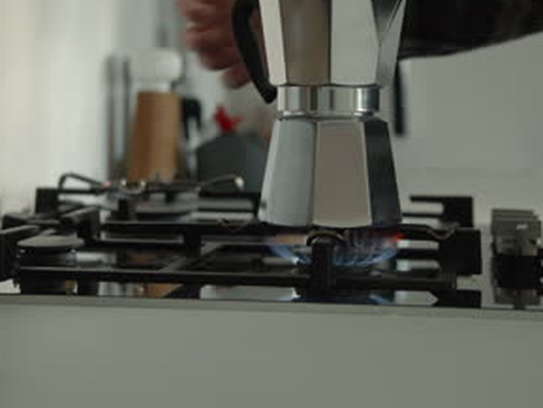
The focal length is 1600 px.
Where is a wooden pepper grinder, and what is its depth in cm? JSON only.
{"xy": [155, 115], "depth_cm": 200.4}
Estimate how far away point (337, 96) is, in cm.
120.6
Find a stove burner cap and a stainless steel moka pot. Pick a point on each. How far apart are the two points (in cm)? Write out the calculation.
Stove burner cap: at (49, 243), depth: about 111.7 cm
Stainless steel moka pot: at (327, 87), depth: about 120.7 cm
Offset across the image: about 22.7 cm
Depth offset = 120.7 - 111.7 = 9.0 cm
Distance = sqrt(offset across the image^2 + depth offset^2) = sqrt(22.7^2 + 9.0^2) = 24.4 cm
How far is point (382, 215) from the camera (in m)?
1.235
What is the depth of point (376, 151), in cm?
122.7
